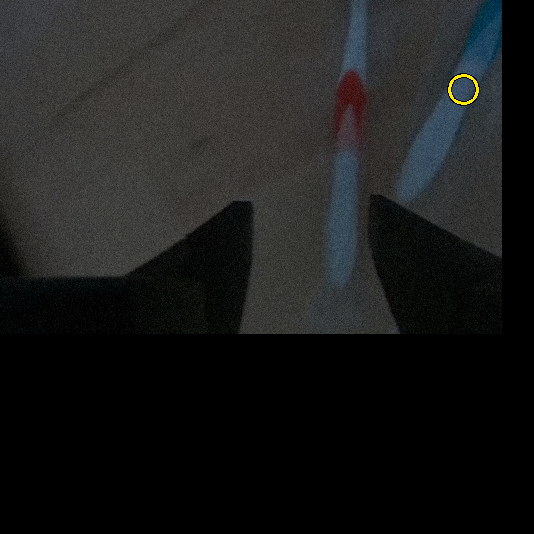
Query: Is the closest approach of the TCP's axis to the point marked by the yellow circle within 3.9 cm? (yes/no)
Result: no
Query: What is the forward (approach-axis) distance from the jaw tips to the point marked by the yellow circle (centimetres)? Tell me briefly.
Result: It's 3.7 cm.
